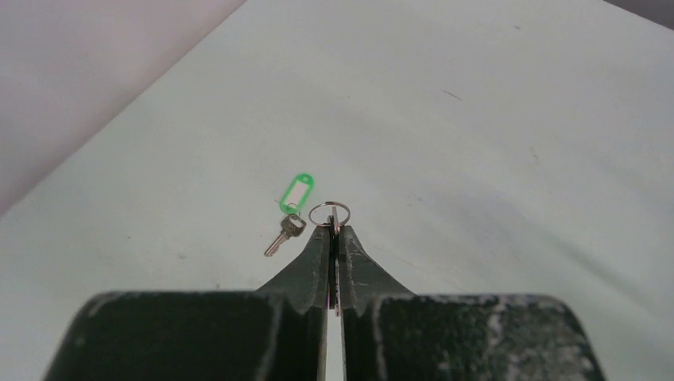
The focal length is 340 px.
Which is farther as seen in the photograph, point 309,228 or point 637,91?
point 637,91

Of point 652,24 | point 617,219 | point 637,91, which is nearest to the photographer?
point 617,219

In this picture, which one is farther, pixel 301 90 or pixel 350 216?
pixel 301 90

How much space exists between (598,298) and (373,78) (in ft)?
1.080

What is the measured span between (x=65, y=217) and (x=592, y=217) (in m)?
0.561

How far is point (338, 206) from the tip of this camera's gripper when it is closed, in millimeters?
214

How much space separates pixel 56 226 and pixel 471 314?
46.6cm

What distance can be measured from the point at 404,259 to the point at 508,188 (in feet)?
0.444

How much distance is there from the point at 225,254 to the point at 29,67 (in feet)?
0.837

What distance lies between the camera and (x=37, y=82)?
33.3cm

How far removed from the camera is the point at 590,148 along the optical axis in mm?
372

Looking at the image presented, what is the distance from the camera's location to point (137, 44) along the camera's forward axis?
1.280 ft

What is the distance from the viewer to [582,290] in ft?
1.058

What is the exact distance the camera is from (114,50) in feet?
1.229

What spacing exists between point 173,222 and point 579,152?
1.467ft

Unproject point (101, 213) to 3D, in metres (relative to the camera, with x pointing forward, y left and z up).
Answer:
(0.373, 0.262, -0.024)

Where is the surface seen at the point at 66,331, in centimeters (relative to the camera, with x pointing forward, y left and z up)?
(33.1, 26.7, -13.8)

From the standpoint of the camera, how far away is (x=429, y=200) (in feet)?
1.184

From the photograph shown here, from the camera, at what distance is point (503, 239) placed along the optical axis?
343 mm

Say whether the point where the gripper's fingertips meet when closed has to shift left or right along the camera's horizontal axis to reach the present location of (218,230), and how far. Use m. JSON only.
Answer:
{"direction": "left", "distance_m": 0.126}

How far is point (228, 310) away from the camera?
34mm

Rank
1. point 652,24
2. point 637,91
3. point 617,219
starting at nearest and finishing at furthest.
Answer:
1. point 617,219
2. point 637,91
3. point 652,24

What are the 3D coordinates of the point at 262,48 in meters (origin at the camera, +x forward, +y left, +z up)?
(0.442, 0.100, 0.185)

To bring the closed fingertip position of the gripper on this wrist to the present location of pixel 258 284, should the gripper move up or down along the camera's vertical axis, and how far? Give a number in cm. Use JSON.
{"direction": "down", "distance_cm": 7.4}

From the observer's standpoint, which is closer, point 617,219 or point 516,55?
point 617,219

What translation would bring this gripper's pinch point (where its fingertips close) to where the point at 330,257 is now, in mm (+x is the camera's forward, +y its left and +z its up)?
(-43, 1, -2)

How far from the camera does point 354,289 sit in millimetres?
79
